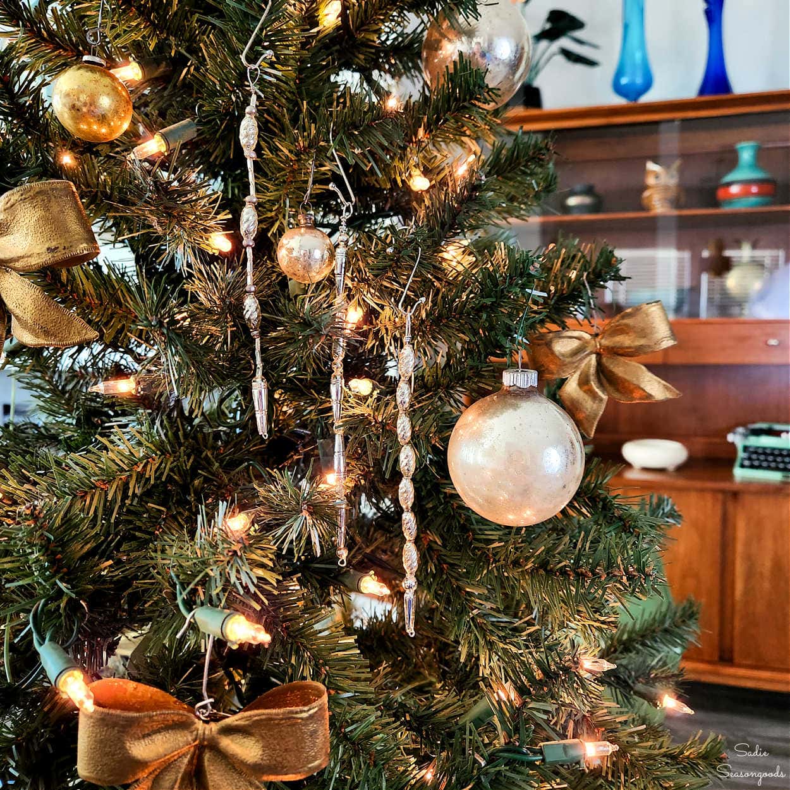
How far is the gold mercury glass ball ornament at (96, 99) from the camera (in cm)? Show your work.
Opposite edges: (63, 71), (120, 136)
True size ≈ 4.7 cm
Size in pixels = √((120 - 63)² + (136 - 71)²) = 86 px
Focal length ≈ 680 px
Distance = focal length · true size / size in pixels = 680 · 4.7 / 86 = 37.2 cm
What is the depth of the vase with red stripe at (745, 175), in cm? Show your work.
Opposite edges: (745, 141), (744, 208)
True size ≈ 17.0 cm
Size in pixels = √((745 - 744)² + (208 - 141)²) = 67 px
Distance = focal length · true size / size in pixels = 680 · 17.0 / 67 = 172.5 cm
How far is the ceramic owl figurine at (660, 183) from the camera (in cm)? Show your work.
Opposite edges: (654, 162), (654, 213)
True size ≈ 13.8 cm
Size in pixels = 213 - 162 = 51 px
Distance = focal length · true size / size in pixels = 680 · 13.8 / 51 = 184.0 cm
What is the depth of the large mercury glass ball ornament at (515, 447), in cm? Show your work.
Opposite edges: (515, 368), (515, 526)
True size ≈ 9.3 cm
Size in pixels = 526 - 368 = 158 px
Distance = focal length · true size / size in pixels = 680 · 9.3 / 158 = 40.0 cm
